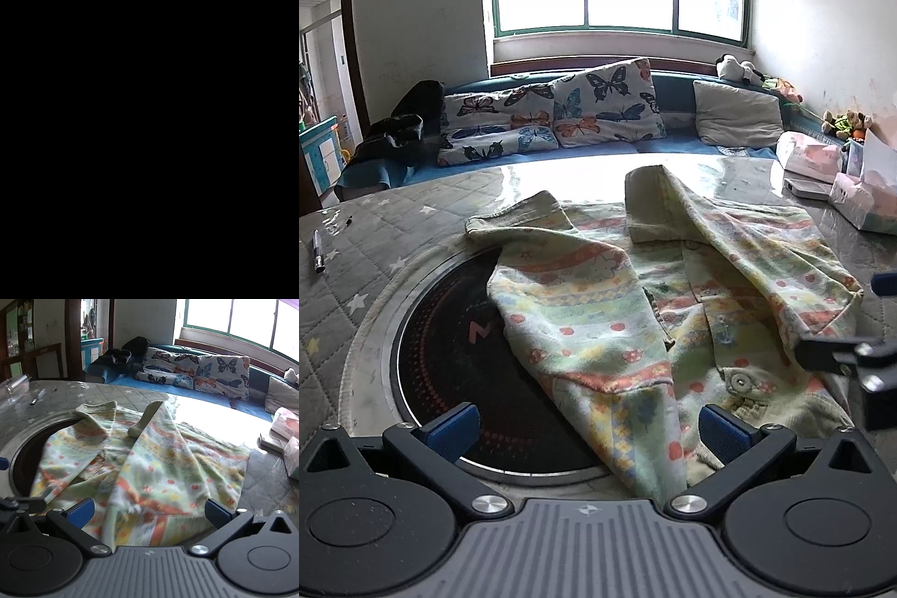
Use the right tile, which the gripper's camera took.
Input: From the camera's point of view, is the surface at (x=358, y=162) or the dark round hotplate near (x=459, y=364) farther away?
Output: My answer is the surface at (x=358, y=162).
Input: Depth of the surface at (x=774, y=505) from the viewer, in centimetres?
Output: 5.2 centimetres from the camera.
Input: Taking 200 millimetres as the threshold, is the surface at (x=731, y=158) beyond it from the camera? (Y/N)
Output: Y.
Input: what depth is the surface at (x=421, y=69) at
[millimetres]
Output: 1432 millimetres.
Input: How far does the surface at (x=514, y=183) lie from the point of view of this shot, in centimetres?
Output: I'd estimate 43.6 centimetres.
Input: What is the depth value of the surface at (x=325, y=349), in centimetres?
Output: It's about 22.1 centimetres away.
